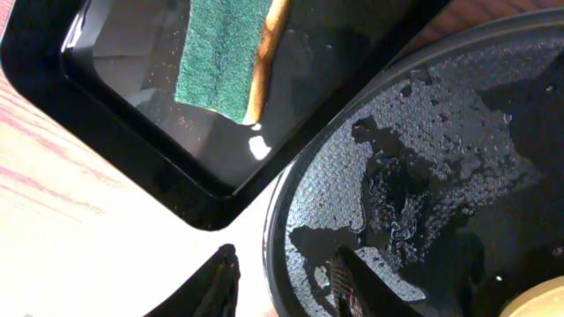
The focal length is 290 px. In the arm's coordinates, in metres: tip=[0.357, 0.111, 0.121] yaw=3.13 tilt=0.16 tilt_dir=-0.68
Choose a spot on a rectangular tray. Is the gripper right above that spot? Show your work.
Rectangular tray: at (132, 132)
Spot straight below the gripper: (302, 153)
Offset right in the picture ≈ -0.139 m
Offset up in the picture ≈ 0.003 m
Picture right, in the arm's axes = (cos(yaw), sin(yaw)) = (cos(3.13), sin(3.13)) = (-1.000, 0.012)
Picture up, in the arm's axes = (-sin(yaw), cos(yaw)) = (-0.012, -1.000)
Move = offset right · picture right + offset up · picture up = -0.139 · (-1.000, 0.012) + 0.003 · (-0.012, -1.000) = (0.139, -0.005) m
Target = tip + move = (0.357, 0.111) + (0.139, -0.005) = (0.496, 0.106) m
Length of the move = √(0.139² + (-0.005)²) = 0.139 m
Lined up (within 0.02 m)? 0.139 ≥ 0.02, so no
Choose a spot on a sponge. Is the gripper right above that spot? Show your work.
Sponge: at (220, 61)
Spot straight below the gripper: (302, 153)
Offset right in the picture ≈ -0.051 m
Offset up in the picture ≈ 0.059 m
Picture right, in the arm's axes = (cos(yaw), sin(yaw)) = (cos(3.13), sin(3.13)) = (-1.000, 0.012)
Picture up, in the arm's axes = (-sin(yaw), cos(yaw)) = (-0.012, -1.000)
Move = offset right · picture right + offset up · picture up = -0.051 · (-1.000, 0.012) + 0.059 · (-0.012, -1.000) = (0.050, -0.060) m
Target = tip + move = (0.357, 0.111) + (0.050, -0.060) = (0.407, 0.051) m
Length of the move = √(0.050² + (-0.060)²) = 0.078 m
Lined up (within 0.02 m)? 0.078 ≥ 0.02, so no
